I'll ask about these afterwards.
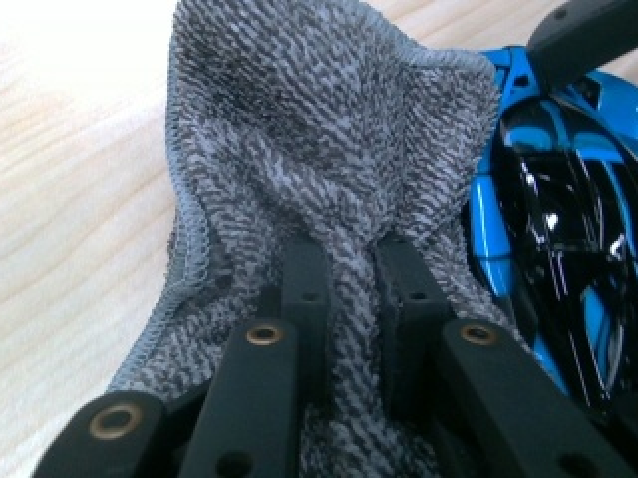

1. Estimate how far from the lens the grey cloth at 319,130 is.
about 84 mm
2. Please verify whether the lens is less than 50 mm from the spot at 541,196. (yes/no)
no
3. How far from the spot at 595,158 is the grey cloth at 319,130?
about 74 mm
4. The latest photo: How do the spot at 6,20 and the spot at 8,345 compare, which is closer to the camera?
the spot at 8,345
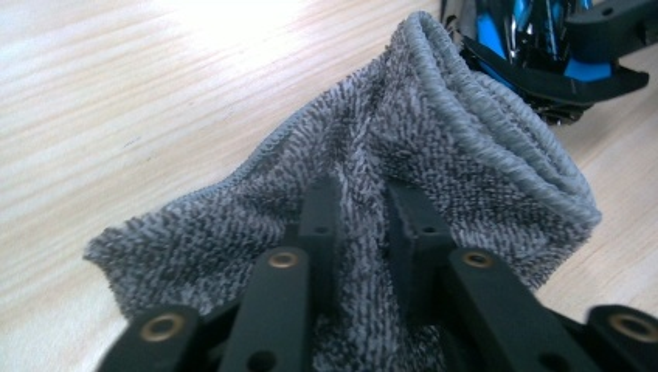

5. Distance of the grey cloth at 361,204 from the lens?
about 93 mm
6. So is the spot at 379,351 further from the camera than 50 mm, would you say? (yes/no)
yes
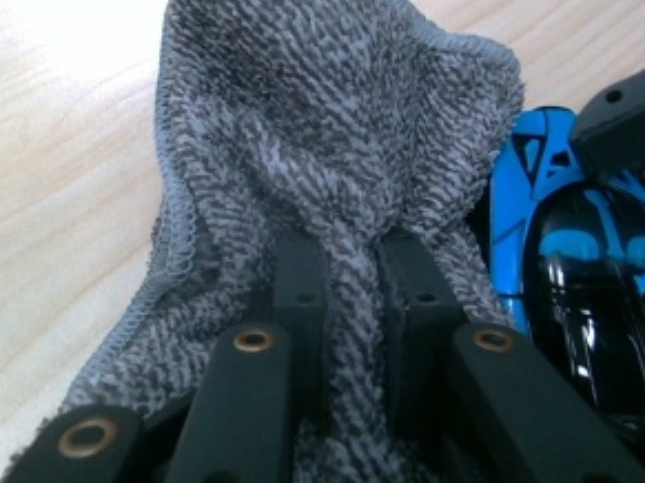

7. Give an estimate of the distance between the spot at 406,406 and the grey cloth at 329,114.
about 50 mm
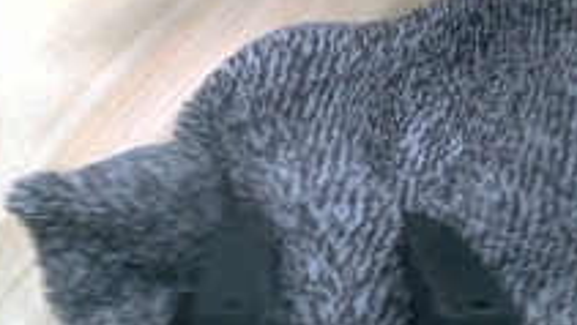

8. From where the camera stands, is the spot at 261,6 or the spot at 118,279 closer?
the spot at 118,279
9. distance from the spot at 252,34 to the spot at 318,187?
about 70 mm
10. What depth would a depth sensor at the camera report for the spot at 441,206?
about 100 mm
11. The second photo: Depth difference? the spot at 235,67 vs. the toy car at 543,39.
about 21 mm
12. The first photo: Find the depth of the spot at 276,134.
about 88 mm
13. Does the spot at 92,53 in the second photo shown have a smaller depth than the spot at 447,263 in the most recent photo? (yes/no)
no
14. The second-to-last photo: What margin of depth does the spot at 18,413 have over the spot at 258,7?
about 22 mm
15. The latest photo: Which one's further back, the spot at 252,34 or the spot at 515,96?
the spot at 252,34
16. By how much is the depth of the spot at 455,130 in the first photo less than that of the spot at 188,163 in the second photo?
36 mm
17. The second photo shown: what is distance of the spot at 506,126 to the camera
about 97 mm
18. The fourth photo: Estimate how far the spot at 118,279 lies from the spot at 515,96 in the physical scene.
about 77 mm
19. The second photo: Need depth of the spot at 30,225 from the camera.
about 117 mm
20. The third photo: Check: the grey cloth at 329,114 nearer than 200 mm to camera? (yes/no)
yes
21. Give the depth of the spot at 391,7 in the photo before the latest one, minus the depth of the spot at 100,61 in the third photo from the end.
-60 mm
